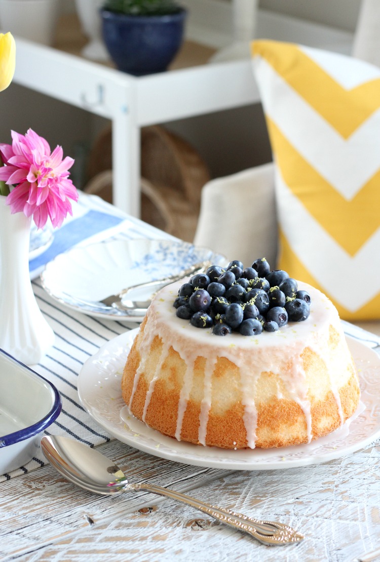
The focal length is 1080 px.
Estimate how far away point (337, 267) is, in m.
1.532
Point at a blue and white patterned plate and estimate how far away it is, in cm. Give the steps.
Location: (117, 270)
Edges: (44, 287), (223, 256)
Apparent size = sqrt((223 - 44)^2 + (287 - 256)^2) = 182 px
Physical size ≈ 19.5 cm
Distance from the camera = focal length * physical size / apparent size = 1080 * 19.5 / 182 = 115.7 cm
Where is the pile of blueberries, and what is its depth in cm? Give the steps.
Location: (242, 299)
Edges: (175, 300), (309, 298)
Apparent size = sqrt((309 - 175)^2 + (300 - 298)^2) = 134 px
Physical size ≈ 11.0 cm
Distance from the camera = focal length * physical size / apparent size = 1080 * 11.0 / 134 = 88.7 cm
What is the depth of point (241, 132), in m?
2.485
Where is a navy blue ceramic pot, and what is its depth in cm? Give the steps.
Location: (143, 40)
Edges: (104, 40), (182, 39)
Apparent size = sqrt((182 - 104)^2 + (40 - 39)^2) = 78 px
Physical size ≈ 14.2 cm
Distance from the camera = focal length * physical size / apparent size = 1080 * 14.2 / 78 = 196.6 cm
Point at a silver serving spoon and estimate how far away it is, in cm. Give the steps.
Location: (117, 482)
Edges: (41, 446), (299, 540)
Apparent size = sqrt((299 - 41)^2 + (540 - 446)^2) = 275 px
Physical size ≈ 21.7 cm
Distance from the camera = focal length * physical size / apparent size = 1080 * 21.7 / 275 = 85.2 cm
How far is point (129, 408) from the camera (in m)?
0.901
